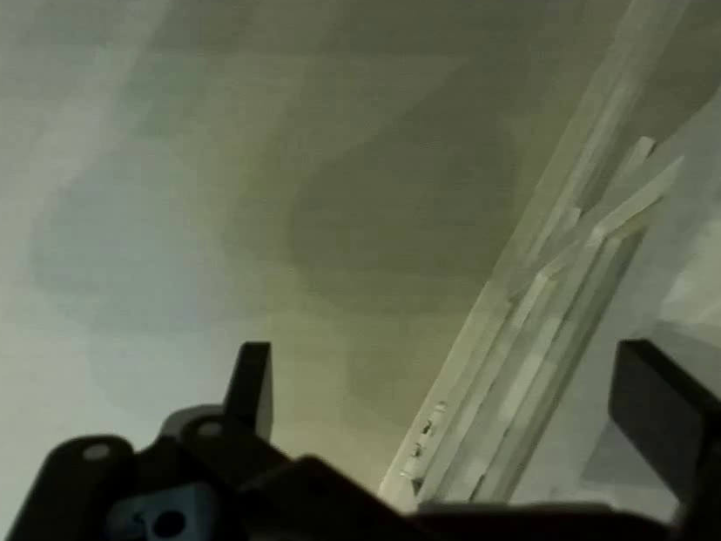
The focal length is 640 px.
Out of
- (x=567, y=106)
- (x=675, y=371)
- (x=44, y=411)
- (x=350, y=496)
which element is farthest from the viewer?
(x=567, y=106)

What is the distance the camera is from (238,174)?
2.006ft

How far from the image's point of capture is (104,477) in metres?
0.099

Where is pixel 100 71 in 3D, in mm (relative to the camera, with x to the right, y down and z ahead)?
(-236, -180, 571)

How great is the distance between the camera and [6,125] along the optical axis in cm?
54.6

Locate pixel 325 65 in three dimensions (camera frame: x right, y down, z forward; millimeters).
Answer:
(-36, -204, 639)

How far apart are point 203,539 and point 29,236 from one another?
51.8 centimetres

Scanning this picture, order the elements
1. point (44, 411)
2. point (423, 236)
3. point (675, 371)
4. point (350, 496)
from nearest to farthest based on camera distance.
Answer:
point (350, 496) → point (675, 371) → point (44, 411) → point (423, 236)

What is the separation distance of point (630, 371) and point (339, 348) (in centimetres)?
50.1

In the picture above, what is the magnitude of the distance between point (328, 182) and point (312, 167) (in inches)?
0.87

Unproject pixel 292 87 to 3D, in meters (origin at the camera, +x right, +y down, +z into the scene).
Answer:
(-0.068, -0.180, 0.628)

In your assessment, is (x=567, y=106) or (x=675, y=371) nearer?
(x=675, y=371)

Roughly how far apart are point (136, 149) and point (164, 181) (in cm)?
3.8

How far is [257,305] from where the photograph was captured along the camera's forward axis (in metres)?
0.618

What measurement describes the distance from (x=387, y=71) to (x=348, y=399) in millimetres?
338

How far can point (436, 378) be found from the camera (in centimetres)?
67.6

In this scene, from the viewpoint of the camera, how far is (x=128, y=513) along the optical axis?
4.15 inches

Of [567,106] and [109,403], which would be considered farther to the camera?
[567,106]

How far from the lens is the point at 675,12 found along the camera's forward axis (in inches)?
26.10

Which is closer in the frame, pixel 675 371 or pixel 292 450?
pixel 675 371

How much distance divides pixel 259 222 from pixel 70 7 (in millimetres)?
255

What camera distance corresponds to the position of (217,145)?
60.4cm

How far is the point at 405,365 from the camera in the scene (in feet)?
2.193
